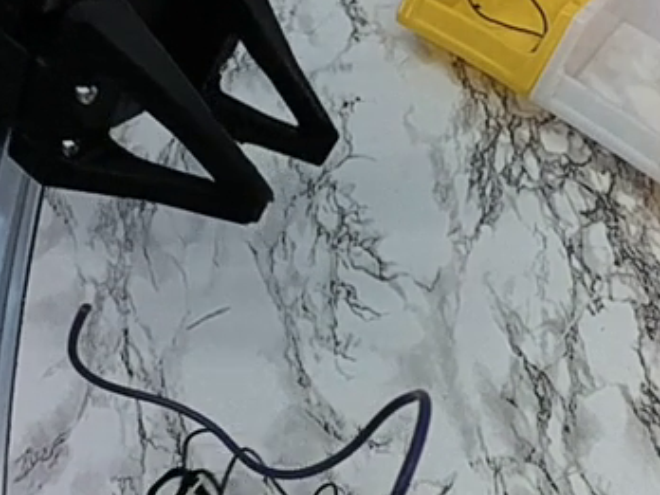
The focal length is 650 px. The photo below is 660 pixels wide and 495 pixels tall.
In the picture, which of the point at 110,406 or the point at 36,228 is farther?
the point at 36,228

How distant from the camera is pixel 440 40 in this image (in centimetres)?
46.1

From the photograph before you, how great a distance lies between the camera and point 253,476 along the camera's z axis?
0.34 m

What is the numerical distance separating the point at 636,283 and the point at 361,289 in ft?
0.59

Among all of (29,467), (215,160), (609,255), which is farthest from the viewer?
(609,255)

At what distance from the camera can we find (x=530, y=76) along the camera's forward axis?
16.96 inches

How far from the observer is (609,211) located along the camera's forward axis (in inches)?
16.47

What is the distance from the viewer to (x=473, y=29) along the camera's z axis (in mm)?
446

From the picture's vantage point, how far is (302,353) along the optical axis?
0.37m

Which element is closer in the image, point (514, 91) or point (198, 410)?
point (198, 410)

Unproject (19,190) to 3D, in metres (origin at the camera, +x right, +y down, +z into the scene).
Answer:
(-0.222, -0.038, 0.431)

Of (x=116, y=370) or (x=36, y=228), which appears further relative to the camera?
(x=36, y=228)

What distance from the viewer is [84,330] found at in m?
0.38

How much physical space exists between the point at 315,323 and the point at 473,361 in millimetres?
94

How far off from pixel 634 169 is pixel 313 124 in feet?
1.00

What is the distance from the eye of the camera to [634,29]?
1.668 feet

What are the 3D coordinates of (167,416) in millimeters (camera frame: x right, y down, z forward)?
(-91, 95, 353)

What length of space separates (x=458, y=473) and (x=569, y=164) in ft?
0.76

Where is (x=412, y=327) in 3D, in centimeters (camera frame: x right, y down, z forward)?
(4.8, 4.7, 37.9)

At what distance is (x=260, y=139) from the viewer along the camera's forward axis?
9.62 inches

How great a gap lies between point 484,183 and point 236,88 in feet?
0.64

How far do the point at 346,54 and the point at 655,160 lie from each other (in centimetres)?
24.4

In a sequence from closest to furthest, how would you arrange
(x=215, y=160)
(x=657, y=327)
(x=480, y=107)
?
(x=215, y=160)
(x=657, y=327)
(x=480, y=107)
